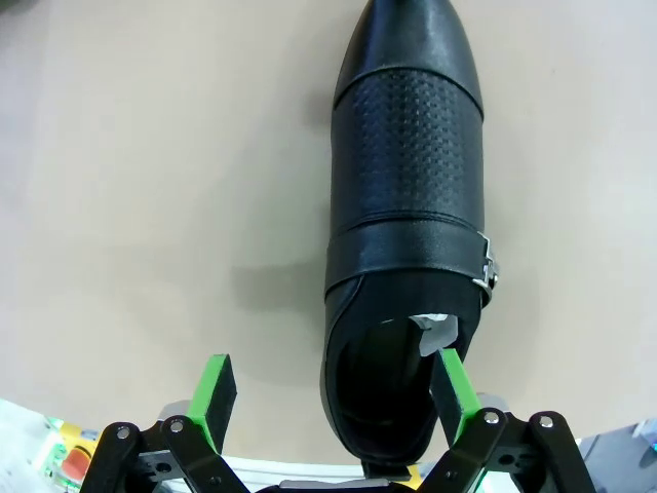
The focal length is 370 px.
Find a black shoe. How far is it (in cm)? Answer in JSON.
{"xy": [407, 249], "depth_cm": 14.5}
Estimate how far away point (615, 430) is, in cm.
31.2
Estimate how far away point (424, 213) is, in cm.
14.9
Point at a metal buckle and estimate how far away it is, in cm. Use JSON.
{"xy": [491, 269], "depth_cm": 15.4}
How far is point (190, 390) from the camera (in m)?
0.267
